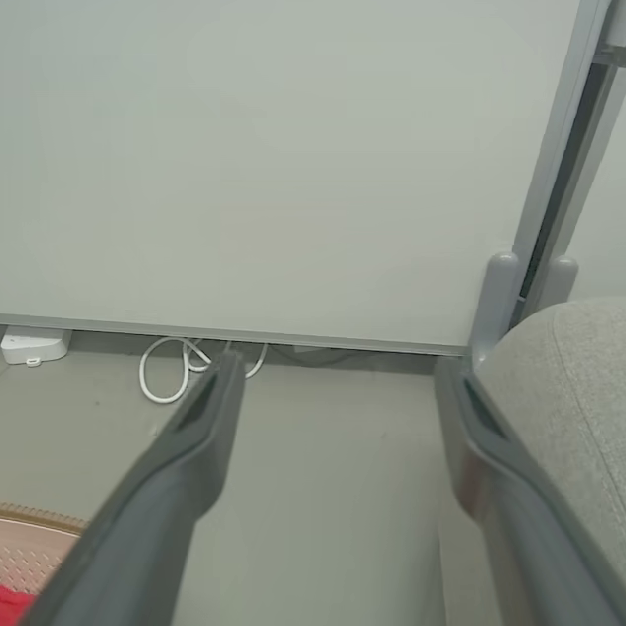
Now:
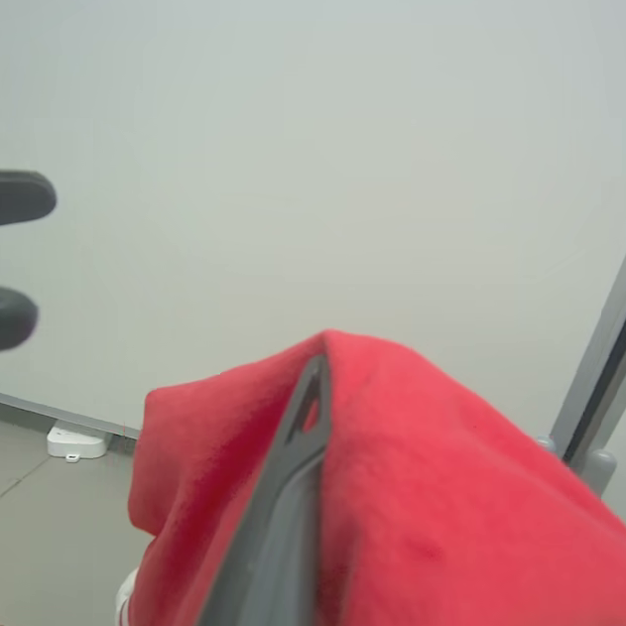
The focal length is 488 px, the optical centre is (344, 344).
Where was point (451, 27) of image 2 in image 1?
out of view
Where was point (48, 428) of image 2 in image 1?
out of view
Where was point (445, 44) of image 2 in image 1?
out of view
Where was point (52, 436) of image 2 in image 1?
[5, 344]
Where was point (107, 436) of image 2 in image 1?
[66, 333]
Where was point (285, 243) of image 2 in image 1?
[203, 71]
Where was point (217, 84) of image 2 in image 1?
out of view
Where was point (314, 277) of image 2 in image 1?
[243, 108]
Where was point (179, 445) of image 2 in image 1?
moved
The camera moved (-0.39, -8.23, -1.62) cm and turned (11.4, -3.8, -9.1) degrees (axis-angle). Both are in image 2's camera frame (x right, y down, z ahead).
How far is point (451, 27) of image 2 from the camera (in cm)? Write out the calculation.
Match in image 1: out of view, so can't triangulate
Depth ≈ 47.8 cm
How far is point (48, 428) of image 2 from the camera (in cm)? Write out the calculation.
Match in image 1: out of view, so can't triangulate
Depth ≈ 87.2 cm
